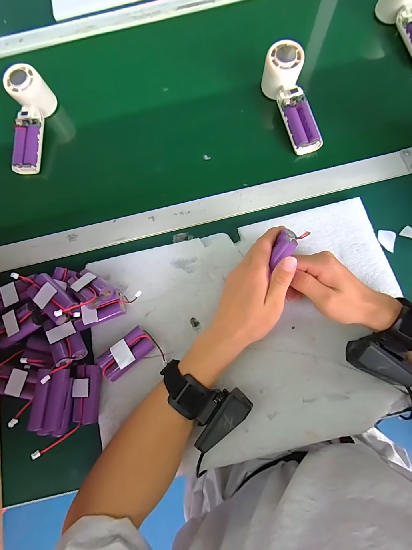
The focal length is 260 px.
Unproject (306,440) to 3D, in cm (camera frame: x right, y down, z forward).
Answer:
(11.5, 18.9, 29.3)

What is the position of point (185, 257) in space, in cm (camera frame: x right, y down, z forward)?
(-2.9, -2.4, 35.9)

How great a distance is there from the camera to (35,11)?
0.657m

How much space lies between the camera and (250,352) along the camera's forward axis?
1.068 feet

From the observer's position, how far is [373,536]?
0.634 ft

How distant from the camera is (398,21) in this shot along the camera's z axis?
437 mm

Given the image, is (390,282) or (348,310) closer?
(348,310)

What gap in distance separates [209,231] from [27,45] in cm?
54.4

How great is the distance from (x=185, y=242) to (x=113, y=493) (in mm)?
288

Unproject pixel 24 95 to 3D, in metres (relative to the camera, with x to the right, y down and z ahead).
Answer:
(-0.291, -0.288, 0.411)

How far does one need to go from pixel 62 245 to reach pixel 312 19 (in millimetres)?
693

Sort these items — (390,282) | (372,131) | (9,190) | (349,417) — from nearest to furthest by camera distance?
1. (349,417)
2. (390,282)
3. (372,131)
4. (9,190)

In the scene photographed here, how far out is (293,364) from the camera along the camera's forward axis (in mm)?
316

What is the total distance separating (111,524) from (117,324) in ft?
0.640

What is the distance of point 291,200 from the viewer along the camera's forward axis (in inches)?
14.98

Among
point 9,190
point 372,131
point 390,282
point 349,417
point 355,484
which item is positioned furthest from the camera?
point 9,190

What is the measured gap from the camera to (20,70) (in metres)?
0.409

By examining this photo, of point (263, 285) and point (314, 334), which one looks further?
point (314, 334)

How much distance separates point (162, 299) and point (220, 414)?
156mm

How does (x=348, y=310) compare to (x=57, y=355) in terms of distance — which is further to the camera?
(x=57, y=355)

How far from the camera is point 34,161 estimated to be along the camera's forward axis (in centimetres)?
41.2

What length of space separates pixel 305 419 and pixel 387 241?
0.260m

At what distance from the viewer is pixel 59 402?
11.92 inches
